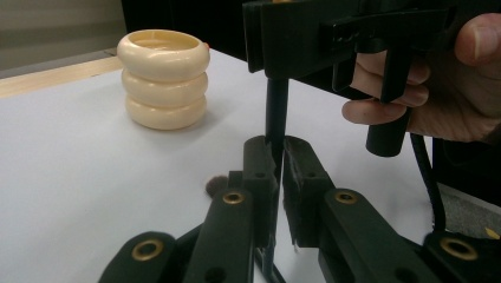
Q: What's the actual width across the cream holder at (164,56)? Round it.
A: Around 10 centimeters across.
